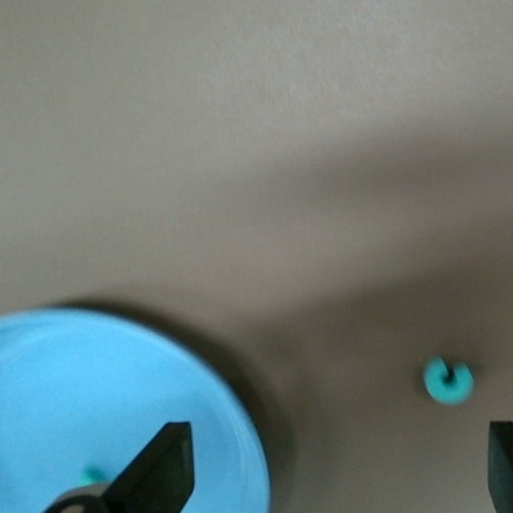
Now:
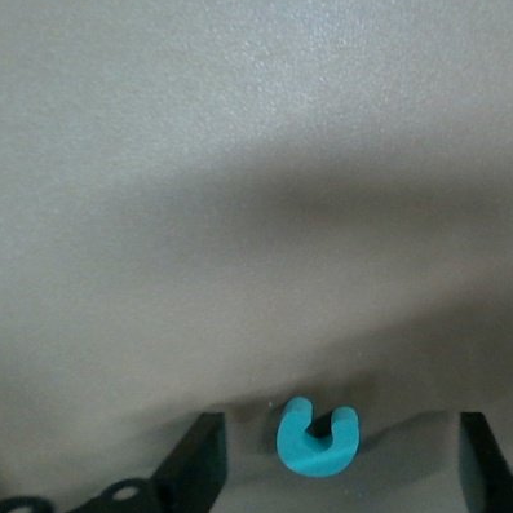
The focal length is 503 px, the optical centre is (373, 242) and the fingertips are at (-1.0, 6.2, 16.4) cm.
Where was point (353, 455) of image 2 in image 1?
[469, 392]
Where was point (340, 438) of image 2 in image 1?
[461, 382]
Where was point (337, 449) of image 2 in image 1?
[460, 388]
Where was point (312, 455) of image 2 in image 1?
[446, 391]
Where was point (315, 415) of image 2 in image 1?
[445, 368]
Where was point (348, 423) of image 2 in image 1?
[465, 372]
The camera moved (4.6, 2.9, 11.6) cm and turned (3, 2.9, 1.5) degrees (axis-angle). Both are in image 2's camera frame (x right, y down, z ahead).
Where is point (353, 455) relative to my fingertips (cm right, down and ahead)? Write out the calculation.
Same point in image 1: (469, 392)
Lens distortion: small
Corrected for the turn = (469, 392) rotated by (-3, -2.9, -1.5) degrees = (449, 417)
Disparity in x = 449 - 353 = 96 px
Pixels from centre = 449 - 373 = 76 px
Depth = (focal length * move right - pixels from centre * move ahead) / disparity = (503 * 4.6 - 76 * 11.6) / 96 = (2313.8 - 881.6) / 96 = 1432.2 / 96 = 14.9 cm
Right of the camera = (x - centre x) * depth / focal length = (353 - 373) * 14.9 / 503 = -0.6 cm
Down from the camera = (y - centre y) * depth / focal length = (455 - 242) * 14.9 / 503 = 6.3 cm
From the fingertips = (right, down, depth) - fingertips = (-0.6, 6.3, 14.9) - (-1.0, 6.2, 16.4) = (0.4, 0.1, -1.5) cm
Is that point where the fingertips would close? yes
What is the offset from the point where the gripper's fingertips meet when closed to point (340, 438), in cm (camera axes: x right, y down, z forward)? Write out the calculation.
Same point in image 1: (461, 382)
Lens distortion: small
Corrected for the turn = (461, 382) rotated by (-3, -2.9, -1.5) degrees = (440, 408)
Disparity in x = 440 - 340 = 100 px
Pixels from centre = 440 - 373 = 67 px
Depth = (focal length * move right - pixels from centre * move ahead) / disparity = (503 * 4.6 - 67 * 11.6) / 100 = (2313.8 - 777.2) / 100 = 1536.6 / 100 = 15.4 cm
Right of the camera = (x - centre x) * depth / focal length = (340 - 373) * 15.4 / 503 = -1.0 cm
Down from the camera = (y - centre y) * depth / focal length = (438 - 242) * 15.4 / 503 = 6.0 cm
From the fingertips = (right, down, depth) - fingertips = (-1.0, 6.0, 15.4) - (-1.0, 6.2, 16.4) = (0.0, -0.2, -1.0) cm
Is that point where the fingertips would close? yes
